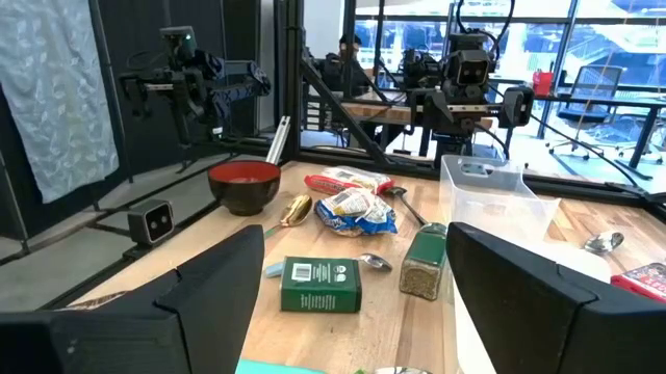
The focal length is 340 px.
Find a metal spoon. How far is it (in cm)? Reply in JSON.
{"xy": [605, 242], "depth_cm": 49.1}
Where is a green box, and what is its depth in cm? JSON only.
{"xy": [319, 286], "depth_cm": 33.6}
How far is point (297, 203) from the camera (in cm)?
52.5
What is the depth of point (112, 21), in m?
2.464
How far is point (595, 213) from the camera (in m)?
0.608
